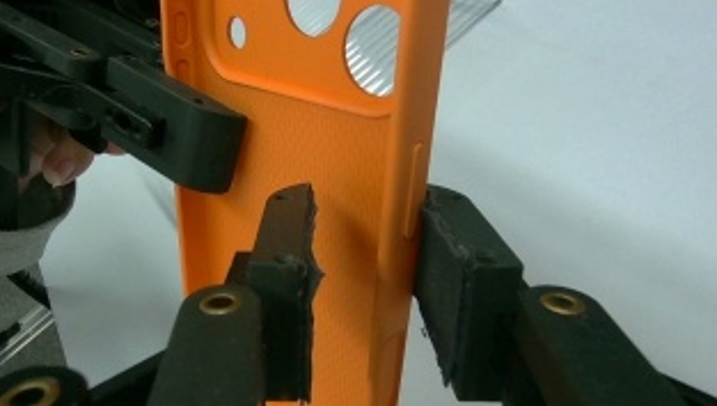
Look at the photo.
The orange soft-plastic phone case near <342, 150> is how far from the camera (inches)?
I'd estimate 4.4 inches.
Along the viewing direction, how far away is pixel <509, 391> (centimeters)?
Maybe 7.3 centimeters.
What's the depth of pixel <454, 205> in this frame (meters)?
About 0.091 meters.
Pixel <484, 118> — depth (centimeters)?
It's 30.5 centimeters away.
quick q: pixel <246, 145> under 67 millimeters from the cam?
no
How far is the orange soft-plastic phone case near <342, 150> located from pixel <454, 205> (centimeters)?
My estimate is 3.3 centimeters.
